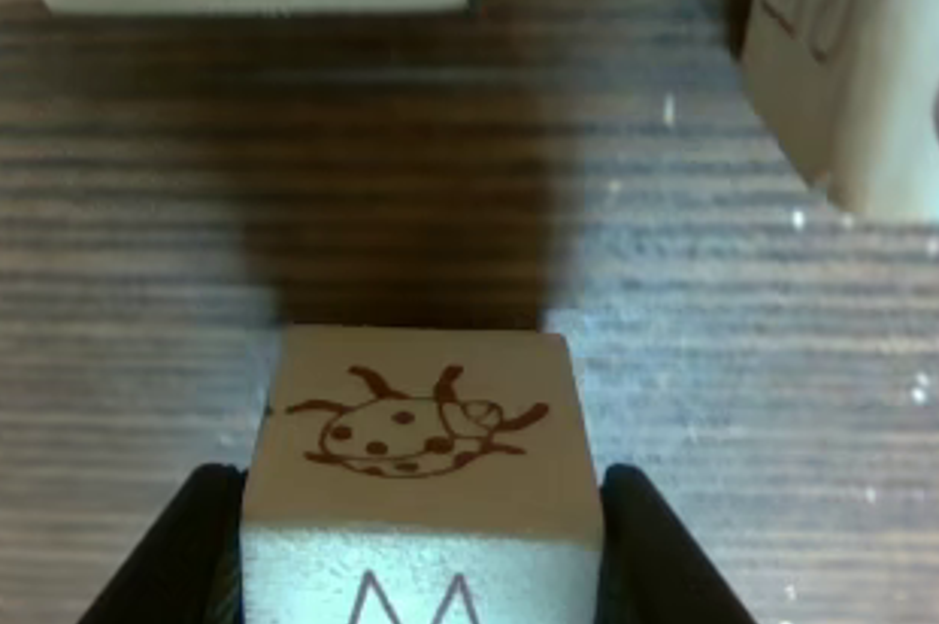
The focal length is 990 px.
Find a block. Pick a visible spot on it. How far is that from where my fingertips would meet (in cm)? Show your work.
Where the fingertips would meet: pixel (385, 527), depth ≈ 9.5 cm
Block: pixel (422, 498), depth ≈ 8.4 cm
Forward = object depth − fingertip depth = 8.4 − 9.5 = -1.1 cm
Right of the fingertips ≈ 0.3 cm
Down from the fingertips ≈ -0.6 cm
Distance = √(forward² + right² + down²) = √((-1.1)² + 0.3² + (-0.6)²) = 1.3 cm
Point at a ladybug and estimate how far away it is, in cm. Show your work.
Location: (395, 437)
Edges: (328, 422), (534, 422)
Size in pixels = 534 − 328 = 206 px
Real size ≈ 2.0 cm
Depth = focal length × real size / size in pixels = 990 × 2.0 / 206 = 9.6 cm
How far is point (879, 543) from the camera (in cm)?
12.6
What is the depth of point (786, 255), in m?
0.109
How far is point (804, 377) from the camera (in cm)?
11.6
